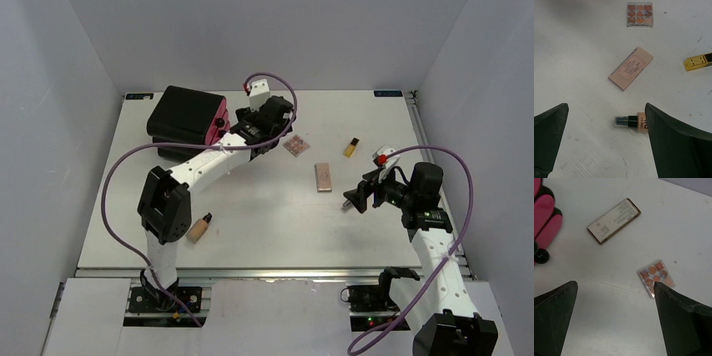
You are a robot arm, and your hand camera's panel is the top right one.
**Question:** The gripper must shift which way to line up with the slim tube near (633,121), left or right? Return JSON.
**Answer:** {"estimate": "right"}

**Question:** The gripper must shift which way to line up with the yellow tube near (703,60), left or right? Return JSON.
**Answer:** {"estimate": "right"}

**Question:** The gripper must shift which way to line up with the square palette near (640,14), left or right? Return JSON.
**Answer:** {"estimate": "right"}

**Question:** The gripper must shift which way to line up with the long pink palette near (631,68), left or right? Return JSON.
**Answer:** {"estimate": "right"}

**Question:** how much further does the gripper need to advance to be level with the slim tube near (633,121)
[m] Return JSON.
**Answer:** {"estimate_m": 0.044}

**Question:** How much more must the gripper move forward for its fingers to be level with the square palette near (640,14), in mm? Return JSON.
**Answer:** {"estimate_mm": 307}

